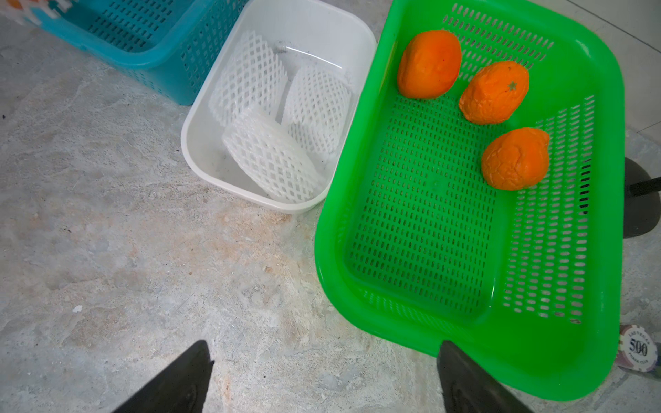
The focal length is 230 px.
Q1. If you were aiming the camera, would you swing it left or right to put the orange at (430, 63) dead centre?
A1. Right.

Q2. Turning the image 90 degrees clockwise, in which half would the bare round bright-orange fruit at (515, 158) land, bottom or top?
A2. Bottom.

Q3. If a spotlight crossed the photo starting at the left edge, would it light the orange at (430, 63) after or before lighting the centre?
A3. After.

